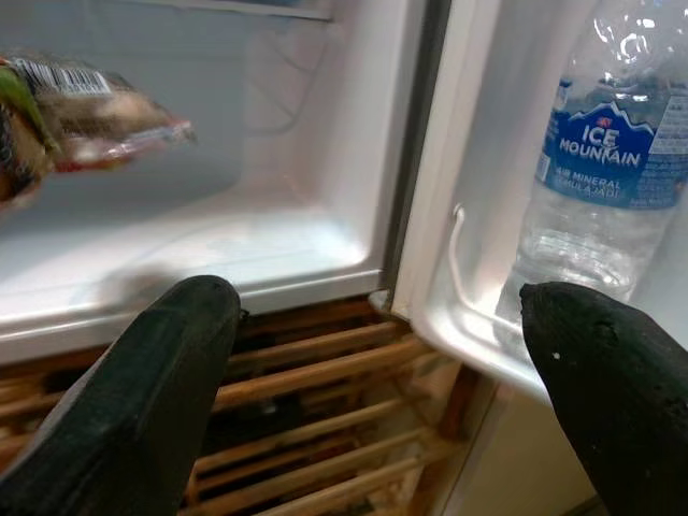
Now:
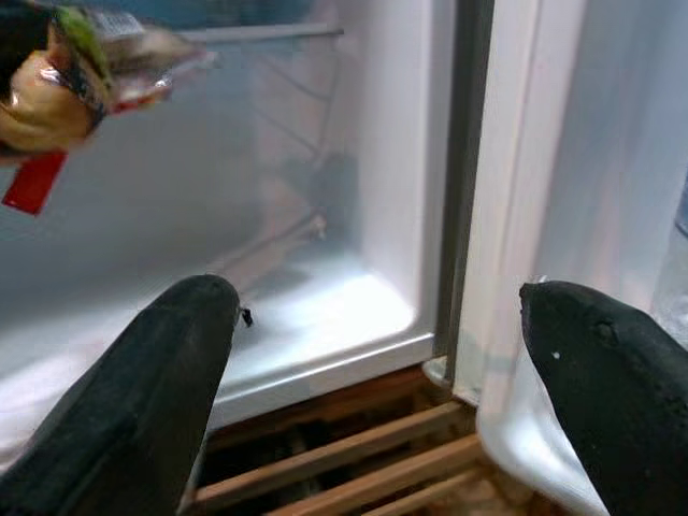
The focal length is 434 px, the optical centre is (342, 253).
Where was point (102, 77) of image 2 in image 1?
moved
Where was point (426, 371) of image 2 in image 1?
[371, 301]
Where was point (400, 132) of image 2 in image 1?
[370, 107]
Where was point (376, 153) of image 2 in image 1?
[348, 123]
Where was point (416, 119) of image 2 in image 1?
[384, 97]
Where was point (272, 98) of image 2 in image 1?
[263, 66]
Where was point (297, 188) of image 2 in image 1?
[275, 148]
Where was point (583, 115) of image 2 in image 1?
[493, 99]
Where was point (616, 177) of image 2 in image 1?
[510, 143]
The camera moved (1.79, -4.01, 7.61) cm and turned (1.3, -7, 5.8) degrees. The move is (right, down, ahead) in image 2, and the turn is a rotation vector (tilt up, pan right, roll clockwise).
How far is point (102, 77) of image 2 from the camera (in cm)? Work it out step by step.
Same point in image 1: it moved, so can't triangulate
Estimated depth ≈ 18.8 cm
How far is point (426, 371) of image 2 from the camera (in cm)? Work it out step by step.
Same point in image 1: (371, 301)
Lens distortion: small
With the camera's turn undone = (371, 301) rotated by (-1.3, 7, -5.8) degrees = (430, 306)
Parallax in y = 306 − 371 = -65 px
Pixels from centre = 306 − 253 = 53 px
Depth = (focal length × move down − pixels from centre × move ahead) ÷ parallax = (434 × (-4.01) − 53 × 7.61) ÷ (-65) = (-1740.34 − 403.33) ÷ (-65) = -2143.67 ÷ (-65) = 33.0 cm
